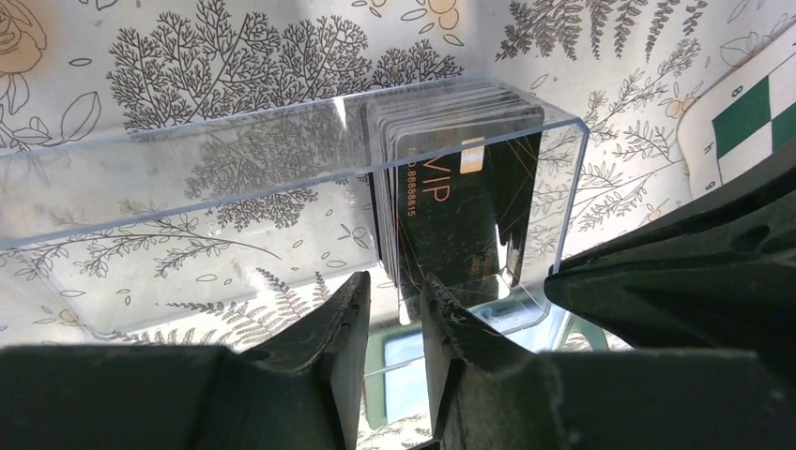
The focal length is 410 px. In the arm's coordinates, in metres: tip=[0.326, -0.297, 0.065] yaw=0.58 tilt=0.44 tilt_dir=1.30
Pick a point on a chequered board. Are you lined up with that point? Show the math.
Chequered board: pixel (756, 124)
Spot straight below the gripper: (358, 212)
Gap right in the picture ~ 0.247 m
Gap up in the picture ~ 0.018 m
Picture right, in the arm's axes = (cos(yaw), sin(yaw)) = (cos(0.58), sin(0.58)) = (0.836, 0.548)
Picture up, in the arm's axes = (-sin(yaw), cos(yaw)) = (-0.548, 0.836)
Move = gap right * picture right + gap up * picture up = 0.247 * (0.836, 0.548) + 0.018 * (-0.548, 0.836) = (0.197, 0.150) m
New position = tip + move = (0.326, -0.297) + (0.197, 0.150) = (0.523, -0.147) m
Distance to move = sqrt(0.197**2 + 0.150**2) = 0.248 m
Lined up (within 0.02 m)? 0.248 >= 0.02, so no
